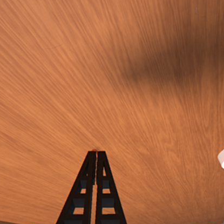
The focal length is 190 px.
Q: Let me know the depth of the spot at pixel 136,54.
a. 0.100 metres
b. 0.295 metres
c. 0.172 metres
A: c
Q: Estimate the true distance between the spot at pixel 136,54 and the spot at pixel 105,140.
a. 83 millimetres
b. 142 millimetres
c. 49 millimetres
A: b
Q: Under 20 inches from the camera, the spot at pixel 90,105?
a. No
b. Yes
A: b
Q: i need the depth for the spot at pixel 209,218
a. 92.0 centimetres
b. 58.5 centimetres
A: a
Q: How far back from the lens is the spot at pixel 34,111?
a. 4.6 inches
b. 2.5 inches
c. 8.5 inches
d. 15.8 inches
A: c
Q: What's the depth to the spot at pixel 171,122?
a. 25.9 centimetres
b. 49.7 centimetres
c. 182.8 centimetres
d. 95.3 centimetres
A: a
